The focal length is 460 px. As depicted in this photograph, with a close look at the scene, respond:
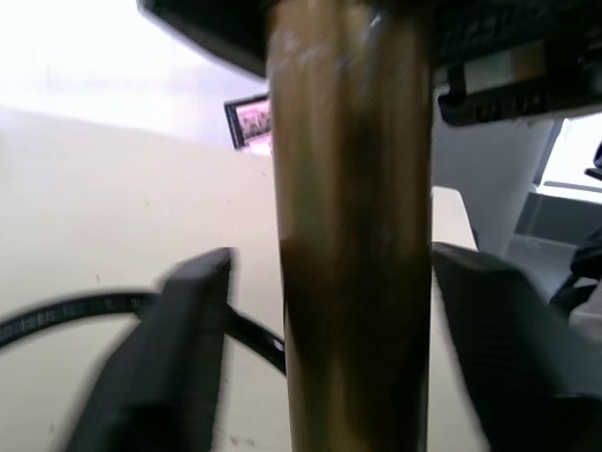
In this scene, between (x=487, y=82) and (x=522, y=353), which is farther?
(x=487, y=82)

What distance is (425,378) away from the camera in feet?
0.29

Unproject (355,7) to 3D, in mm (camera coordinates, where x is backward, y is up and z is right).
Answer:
(-72, 35, 9)

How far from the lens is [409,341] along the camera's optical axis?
8.4 cm

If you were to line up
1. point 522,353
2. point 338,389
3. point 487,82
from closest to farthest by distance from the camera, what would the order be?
point 522,353 < point 338,389 < point 487,82

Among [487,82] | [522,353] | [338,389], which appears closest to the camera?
[522,353]

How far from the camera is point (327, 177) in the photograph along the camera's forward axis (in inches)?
3.04

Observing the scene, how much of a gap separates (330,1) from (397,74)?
0.02m

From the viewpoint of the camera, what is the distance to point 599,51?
9.5cm

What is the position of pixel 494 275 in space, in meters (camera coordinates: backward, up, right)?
(-0.076, -0.008, 0.032)

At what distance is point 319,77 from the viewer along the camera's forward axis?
7.5 centimetres

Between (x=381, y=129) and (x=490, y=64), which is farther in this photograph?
(x=490, y=64)

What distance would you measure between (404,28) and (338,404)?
67 mm

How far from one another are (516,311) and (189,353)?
0.05 meters

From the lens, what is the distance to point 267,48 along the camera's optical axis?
8.8 cm

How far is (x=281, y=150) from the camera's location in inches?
3.22

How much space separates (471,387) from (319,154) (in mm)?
45

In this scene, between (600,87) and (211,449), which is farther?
(600,87)

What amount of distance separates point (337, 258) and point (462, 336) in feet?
0.08

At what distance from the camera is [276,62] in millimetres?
80

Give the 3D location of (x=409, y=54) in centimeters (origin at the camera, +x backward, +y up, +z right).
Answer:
(-7.6, 2.9, 1.8)

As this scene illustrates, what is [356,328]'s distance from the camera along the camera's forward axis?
81mm
